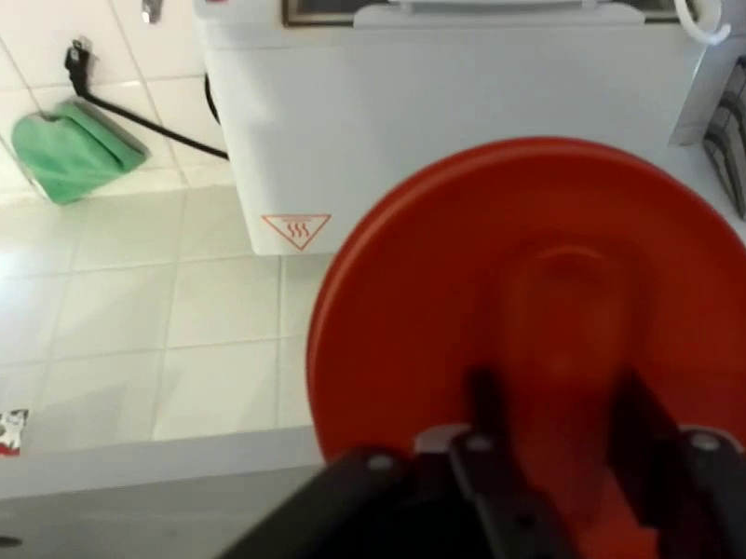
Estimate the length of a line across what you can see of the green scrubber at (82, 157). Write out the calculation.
Physical size ≈ 9.4 cm
Edges: (56, 108), (98, 187)
Size in the image = √((98 - 56)² + (187 - 108)²) = 89 px
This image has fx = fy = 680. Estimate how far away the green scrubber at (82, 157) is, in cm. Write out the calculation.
Distance = focal length · physical size / size in the image = 680 · 9.4 / 89 = 71.8 cm
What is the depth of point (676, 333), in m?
0.160
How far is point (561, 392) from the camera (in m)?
0.155
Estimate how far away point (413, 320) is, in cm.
15.6
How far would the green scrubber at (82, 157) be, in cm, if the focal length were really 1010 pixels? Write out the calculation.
Distance = focal length · physical size / size in the image = 1010 · 9.4 / 89 = 106.7 cm
